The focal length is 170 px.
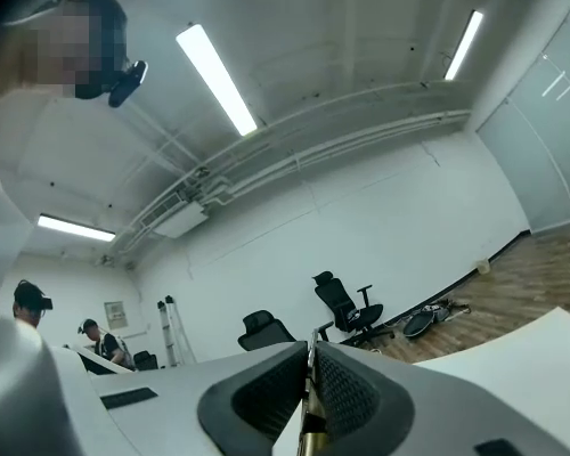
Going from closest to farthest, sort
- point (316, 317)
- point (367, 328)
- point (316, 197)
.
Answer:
point (367, 328) < point (316, 317) < point (316, 197)

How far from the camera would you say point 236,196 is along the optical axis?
264.1cm

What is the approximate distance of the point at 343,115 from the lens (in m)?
2.887

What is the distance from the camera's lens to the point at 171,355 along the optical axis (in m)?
2.366

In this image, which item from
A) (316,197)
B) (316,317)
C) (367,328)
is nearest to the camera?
(367,328)

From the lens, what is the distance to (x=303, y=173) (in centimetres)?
295.4

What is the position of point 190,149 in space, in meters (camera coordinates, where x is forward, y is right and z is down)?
(2.511, -1.461, -1.225)

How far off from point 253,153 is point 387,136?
7.137ft

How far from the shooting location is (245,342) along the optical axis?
4.208 ft

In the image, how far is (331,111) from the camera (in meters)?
2.601

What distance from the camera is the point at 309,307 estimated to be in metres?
2.307

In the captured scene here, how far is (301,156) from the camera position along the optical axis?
2404mm

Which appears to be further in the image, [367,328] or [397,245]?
[397,245]

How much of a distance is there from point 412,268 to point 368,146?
7.507 ft

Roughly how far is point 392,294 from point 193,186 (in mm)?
3487

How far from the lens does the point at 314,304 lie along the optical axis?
7.551 ft

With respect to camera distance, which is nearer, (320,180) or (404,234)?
(404,234)

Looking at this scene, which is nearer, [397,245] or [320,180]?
[397,245]

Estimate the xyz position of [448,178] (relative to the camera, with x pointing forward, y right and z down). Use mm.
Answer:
(2299, 2901, -1044)

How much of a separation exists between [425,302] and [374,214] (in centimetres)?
159.8

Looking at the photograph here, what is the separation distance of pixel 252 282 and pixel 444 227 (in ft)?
10.723

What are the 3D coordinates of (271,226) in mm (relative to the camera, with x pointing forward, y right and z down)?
(2801, -212, -29)

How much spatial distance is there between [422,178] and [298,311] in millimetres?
3084
